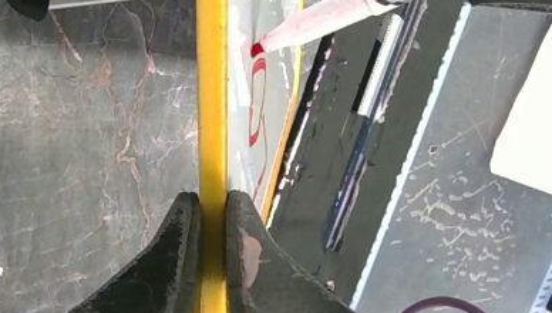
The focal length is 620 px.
**Question:** between point (59, 282) and point (354, 67) which is further from camera
**Answer:** Point (354, 67)

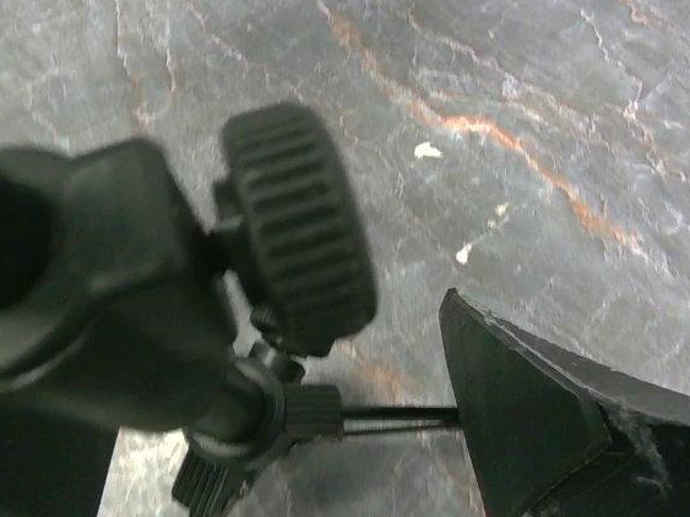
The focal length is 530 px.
**Question:** between point (112, 98) and point (500, 344) which is further from camera
**Answer:** Point (112, 98)

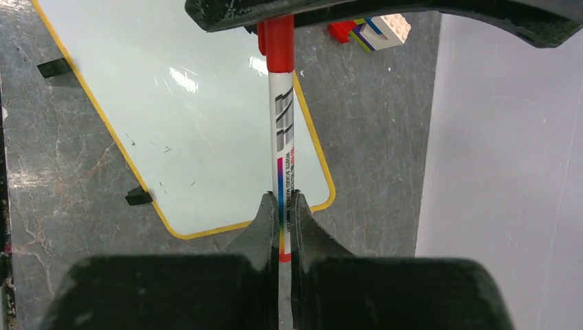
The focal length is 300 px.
**Question:** between point (520, 86) and point (540, 37) which is further from camera
**Answer:** Point (520, 86)

